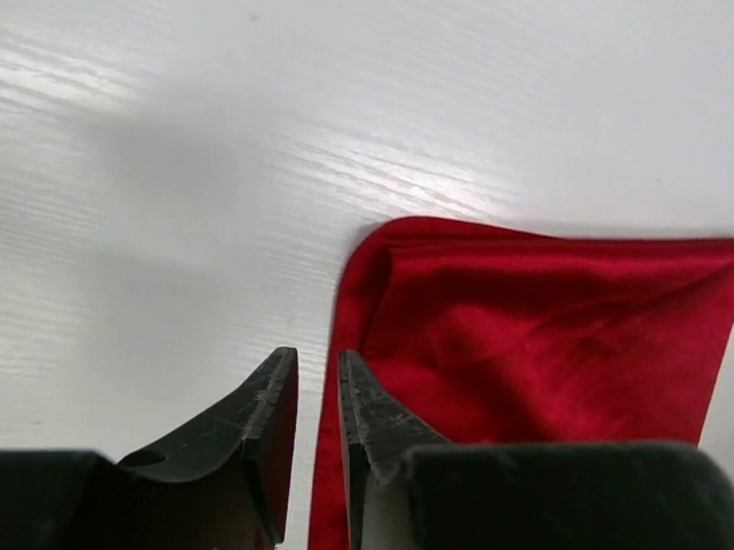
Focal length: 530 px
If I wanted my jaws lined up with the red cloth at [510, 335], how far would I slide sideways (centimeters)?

9.4 cm right

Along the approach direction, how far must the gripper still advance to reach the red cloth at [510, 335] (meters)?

0.071 m

